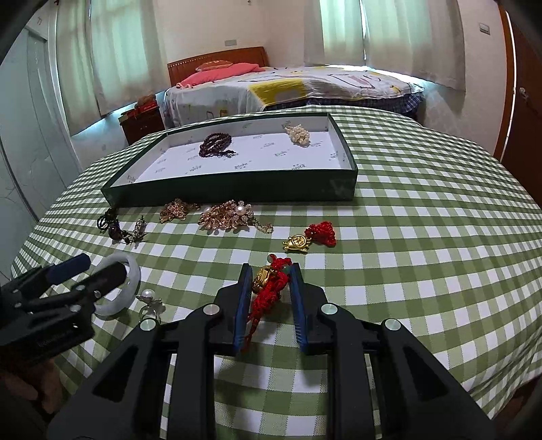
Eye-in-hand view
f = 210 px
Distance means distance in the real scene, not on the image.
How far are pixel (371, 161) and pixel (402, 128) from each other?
21.4 cm
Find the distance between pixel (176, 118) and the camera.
167.0 cm
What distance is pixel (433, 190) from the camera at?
19.5 cm
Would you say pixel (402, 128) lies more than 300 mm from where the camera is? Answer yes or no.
Yes
